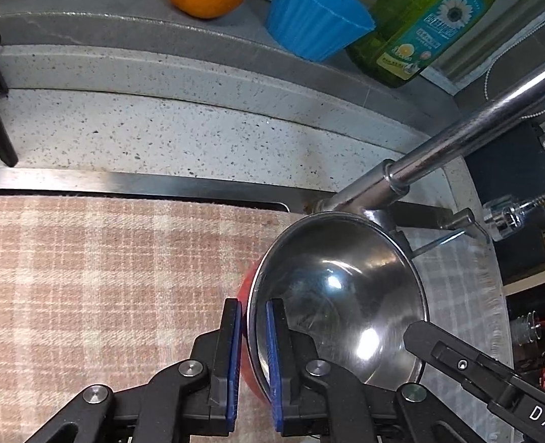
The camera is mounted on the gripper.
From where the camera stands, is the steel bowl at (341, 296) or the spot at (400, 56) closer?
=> the steel bowl at (341, 296)
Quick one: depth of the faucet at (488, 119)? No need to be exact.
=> approx. 17 cm
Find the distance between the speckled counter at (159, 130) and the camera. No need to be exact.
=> approx. 28 cm
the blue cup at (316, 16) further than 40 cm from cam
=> no
